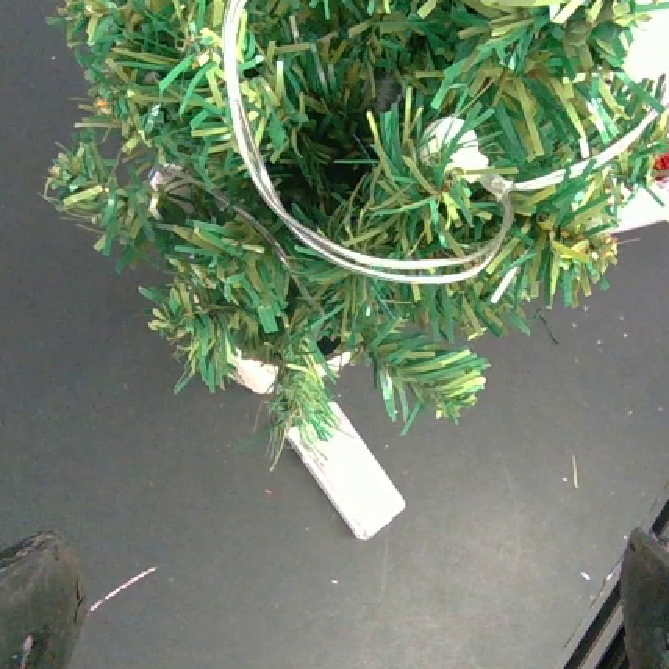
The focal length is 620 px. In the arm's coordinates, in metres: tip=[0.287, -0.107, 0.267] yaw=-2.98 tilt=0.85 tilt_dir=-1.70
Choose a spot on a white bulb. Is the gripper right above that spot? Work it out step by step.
White bulb: at (663, 38)
Going straight down, the gripper lands at: (206, 577)
Error right in the image ≈ 0.061 m
Error up in the image ≈ 0.108 m
Image right, in the arm's axes = (cos(yaw), sin(yaw)) = (cos(-2.98), sin(-2.98)) = (-0.987, -0.161)
Image up, in the arm's axes = (-sin(yaw), cos(yaw)) = (0.161, -0.987)
Move = error right · image right + error up · image up = 0.061 · (-0.987, -0.161) + 0.108 · (0.161, -0.987) = (-0.043, -0.116) m
Target = tip + move = (0.287, -0.107) + (-0.043, -0.116) = (0.244, -0.223) m
Distance to move = √((-0.043)² + (-0.116)²) = 0.124 m
Lined up (within 0.02 m)? 0.124 ≥ 0.02, so no
